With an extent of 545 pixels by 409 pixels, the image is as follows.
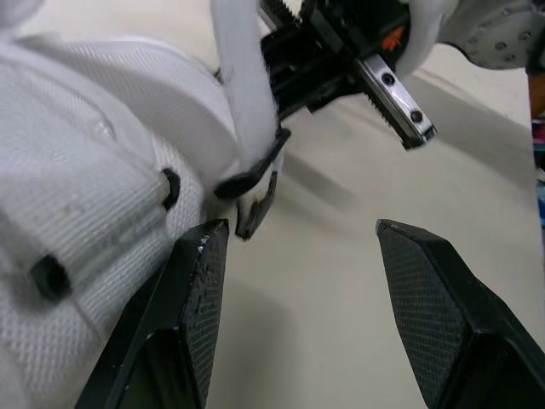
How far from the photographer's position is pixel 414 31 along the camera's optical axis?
132 mm

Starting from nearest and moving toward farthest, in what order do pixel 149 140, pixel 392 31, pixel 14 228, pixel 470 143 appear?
pixel 14 228 → pixel 149 140 → pixel 392 31 → pixel 470 143

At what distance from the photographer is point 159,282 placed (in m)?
0.068

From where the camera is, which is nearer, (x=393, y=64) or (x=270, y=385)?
(x=270, y=385)

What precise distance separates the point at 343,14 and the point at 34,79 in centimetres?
10.5

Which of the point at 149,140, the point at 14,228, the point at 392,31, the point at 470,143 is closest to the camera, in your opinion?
the point at 14,228

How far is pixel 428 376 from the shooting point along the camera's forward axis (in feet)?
0.228

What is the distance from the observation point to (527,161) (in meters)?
0.220

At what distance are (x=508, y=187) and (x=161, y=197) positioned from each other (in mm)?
207

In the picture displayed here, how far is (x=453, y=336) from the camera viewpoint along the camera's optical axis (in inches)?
2.43

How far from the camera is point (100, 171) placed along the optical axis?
0.064m

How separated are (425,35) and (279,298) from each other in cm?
11.8

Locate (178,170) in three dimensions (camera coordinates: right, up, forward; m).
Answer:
(-0.024, 0.009, 0.085)

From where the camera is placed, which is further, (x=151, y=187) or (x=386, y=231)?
(x=386, y=231)

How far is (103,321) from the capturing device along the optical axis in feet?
0.212

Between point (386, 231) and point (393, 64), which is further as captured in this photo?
point (393, 64)

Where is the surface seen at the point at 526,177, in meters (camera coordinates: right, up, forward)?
(0.159, 0.018, 0.209)

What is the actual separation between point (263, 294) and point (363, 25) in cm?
10.6

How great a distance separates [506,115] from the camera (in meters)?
0.247

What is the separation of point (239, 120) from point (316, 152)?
8.9 centimetres

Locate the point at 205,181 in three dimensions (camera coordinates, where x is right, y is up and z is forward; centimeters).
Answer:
(-1.8, 0.7, 9.0)

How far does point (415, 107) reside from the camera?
130 millimetres

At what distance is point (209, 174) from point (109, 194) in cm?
3.2
